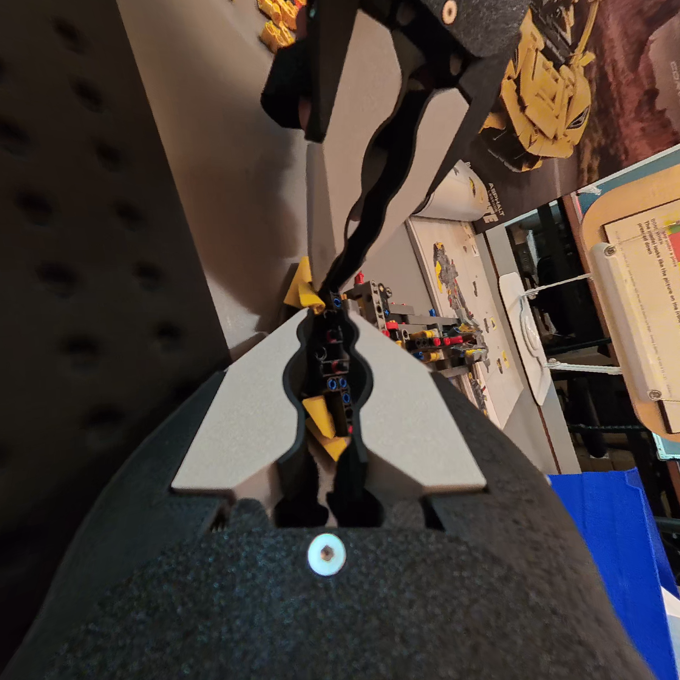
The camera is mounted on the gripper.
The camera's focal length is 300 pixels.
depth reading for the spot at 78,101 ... 4.0 in
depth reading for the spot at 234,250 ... 6.1 in
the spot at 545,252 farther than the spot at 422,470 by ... 121.6 in
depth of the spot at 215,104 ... 6.6 in
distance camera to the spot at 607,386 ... 74.9 in
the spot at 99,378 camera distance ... 3.4 in
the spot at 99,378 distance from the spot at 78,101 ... 3.7 in
